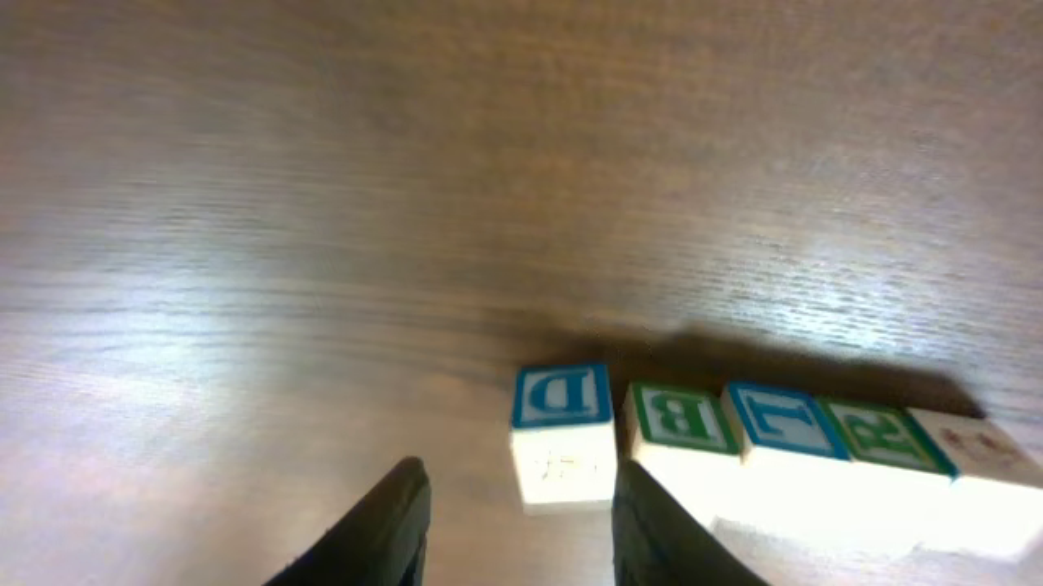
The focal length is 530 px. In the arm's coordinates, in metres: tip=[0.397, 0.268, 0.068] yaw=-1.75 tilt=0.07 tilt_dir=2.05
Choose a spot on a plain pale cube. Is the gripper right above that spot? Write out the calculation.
Plain pale cube: at (990, 520)
Spot straight below the gripper: (532, 292)
Offset right in the picture ~ 0.136 m
Offset up in the picture ~ -0.055 m
Picture right, in the arm's axes = (cos(yaw), sin(yaw)) = (cos(-1.75), sin(-1.75)) = (-0.178, -0.984)
Picture up, in the arm's axes = (-sin(yaw), cos(yaw)) = (0.984, -0.178)
Move = offset right * picture right + offset up * picture up = 0.136 * (-0.178, -0.984) + (-0.055) * (0.984, -0.178) = (-0.078, -0.124) m
Target = tip + move = (0.397, 0.268) + (-0.078, -0.124) = (0.319, 0.144) m
Distance to move = sqrt((-0.078)**2 + (-0.124)**2) = 0.146 m
Lined up (within 0.02 m)? 0.146 >= 0.02, so no
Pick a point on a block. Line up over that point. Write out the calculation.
Block: at (563, 425)
Spot straight below the gripper: (532, 292)
Offset right in the picture ~ 0.010 m
Offset up in the picture ~ -0.027 m
Picture right, in the arm's axes = (cos(yaw), sin(yaw)) = (cos(-1.75), sin(-1.75)) = (-0.178, -0.984)
Picture up, in the arm's axes = (-sin(yaw), cos(yaw)) = (0.984, -0.178)
Move = offset right * picture right + offset up * picture up = 0.010 * (-0.178, -0.984) + (-0.027) * (0.984, -0.178) = (-0.028, -0.005) m
Target = tip + move = (0.397, 0.268) + (-0.028, -0.005) = (0.369, 0.263) m
Distance to move = sqrt((-0.028)**2 + (-0.005)**2) = 0.028 m
Lined up before the move (within 0.02 m)? 0.028 >= 0.02, so no
